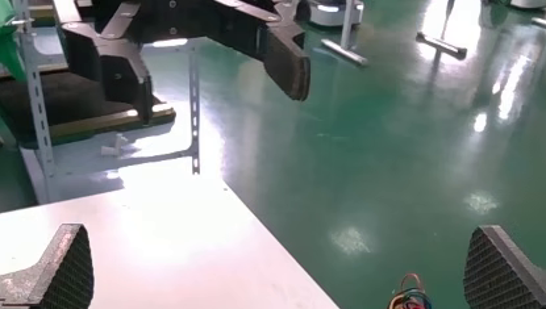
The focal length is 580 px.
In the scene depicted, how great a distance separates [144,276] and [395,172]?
184.3 centimetres

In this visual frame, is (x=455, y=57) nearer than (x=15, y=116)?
No

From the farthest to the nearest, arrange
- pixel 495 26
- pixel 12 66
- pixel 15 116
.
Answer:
1. pixel 495 26
2. pixel 15 116
3. pixel 12 66

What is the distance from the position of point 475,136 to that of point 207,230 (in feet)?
7.404

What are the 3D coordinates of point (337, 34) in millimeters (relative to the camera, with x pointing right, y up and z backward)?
(451, 845, -4224)

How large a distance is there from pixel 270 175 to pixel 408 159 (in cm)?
66.1

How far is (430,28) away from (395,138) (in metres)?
2.012

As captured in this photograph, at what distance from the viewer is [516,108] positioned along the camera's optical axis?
3.289m

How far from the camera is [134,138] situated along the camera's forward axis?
1.929m

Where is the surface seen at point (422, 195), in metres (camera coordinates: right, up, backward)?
(0.619, -0.174, -2.420)

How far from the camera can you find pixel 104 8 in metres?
0.333

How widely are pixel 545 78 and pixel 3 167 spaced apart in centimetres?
320.3

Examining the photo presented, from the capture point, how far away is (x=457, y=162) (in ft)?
8.829

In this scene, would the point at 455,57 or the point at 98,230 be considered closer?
the point at 98,230

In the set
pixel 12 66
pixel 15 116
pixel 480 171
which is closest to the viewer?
pixel 12 66

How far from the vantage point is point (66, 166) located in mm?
1790

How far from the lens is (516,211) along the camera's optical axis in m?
2.374

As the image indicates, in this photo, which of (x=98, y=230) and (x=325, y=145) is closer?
(x=98, y=230)

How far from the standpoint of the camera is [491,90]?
3.507m

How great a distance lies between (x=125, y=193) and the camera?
110.3 centimetres

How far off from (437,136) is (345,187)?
2.423ft

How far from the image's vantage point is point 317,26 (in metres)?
4.356

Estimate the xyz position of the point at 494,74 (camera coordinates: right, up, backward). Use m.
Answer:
(1.386, 0.497, -3.752)
